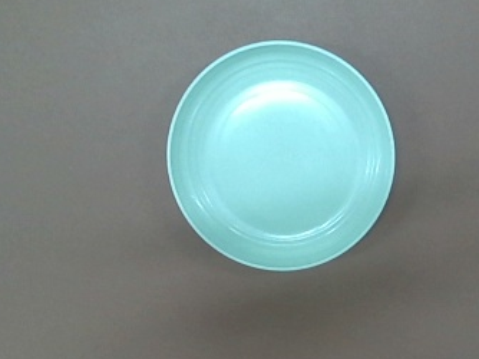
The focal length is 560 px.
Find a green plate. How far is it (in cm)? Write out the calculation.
Pixel: (283, 151)
Edge pixels: (281, 42), (281, 270)
Apparent size = 270 - 42 = 228 px
Actual size: about 19.6 cm
Depth = focal length * actual size / apparent size = 560 * 19.6 / 228 = 48.1 cm
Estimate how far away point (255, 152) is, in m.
0.50
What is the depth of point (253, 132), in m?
0.49
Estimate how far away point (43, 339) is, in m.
0.55
